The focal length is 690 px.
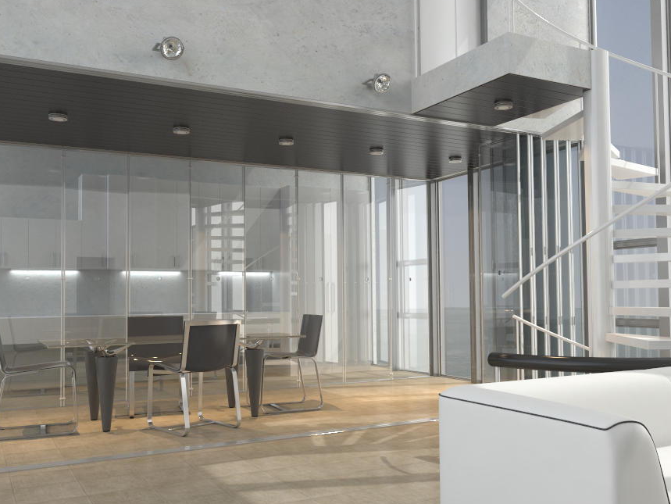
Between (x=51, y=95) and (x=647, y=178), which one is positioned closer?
(x=51, y=95)

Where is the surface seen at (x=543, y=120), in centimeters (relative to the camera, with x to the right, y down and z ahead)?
(206, -130, 684)

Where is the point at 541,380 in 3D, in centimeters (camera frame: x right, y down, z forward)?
(93, 58, 310)

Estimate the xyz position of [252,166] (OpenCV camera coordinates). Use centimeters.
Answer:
(-99, -102, 836)

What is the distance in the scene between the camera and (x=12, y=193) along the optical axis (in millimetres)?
7118

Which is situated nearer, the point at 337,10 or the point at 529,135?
the point at 337,10

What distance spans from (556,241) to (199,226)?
392 centimetres

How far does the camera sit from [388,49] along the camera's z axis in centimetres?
603

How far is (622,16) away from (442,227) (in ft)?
11.6

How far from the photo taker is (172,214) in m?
7.84

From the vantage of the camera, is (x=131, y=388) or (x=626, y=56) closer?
(x=131, y=388)

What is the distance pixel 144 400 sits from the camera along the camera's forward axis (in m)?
7.54

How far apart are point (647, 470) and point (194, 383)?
6268 mm

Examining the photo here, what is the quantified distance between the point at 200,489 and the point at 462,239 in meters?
5.84

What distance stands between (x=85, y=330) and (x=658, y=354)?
18.8 feet

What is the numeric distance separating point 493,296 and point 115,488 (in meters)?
4.27

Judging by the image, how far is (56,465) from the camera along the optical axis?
460cm

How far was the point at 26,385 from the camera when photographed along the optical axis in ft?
23.1

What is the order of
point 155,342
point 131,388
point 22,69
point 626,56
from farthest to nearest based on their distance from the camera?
point 626,56, point 131,388, point 155,342, point 22,69

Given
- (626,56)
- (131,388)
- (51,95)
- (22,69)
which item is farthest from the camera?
(626,56)

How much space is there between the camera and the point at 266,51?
18.0ft

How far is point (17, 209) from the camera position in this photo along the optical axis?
7.13 metres

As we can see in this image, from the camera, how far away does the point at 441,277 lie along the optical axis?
9.44m
